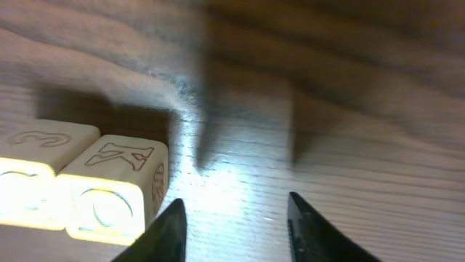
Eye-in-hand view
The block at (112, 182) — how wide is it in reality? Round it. 4cm
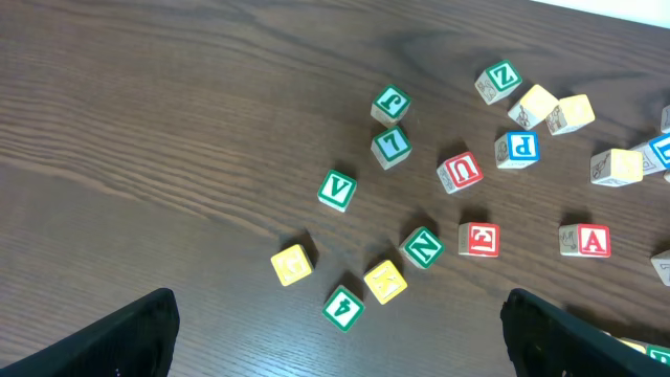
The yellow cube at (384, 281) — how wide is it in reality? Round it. 3cm
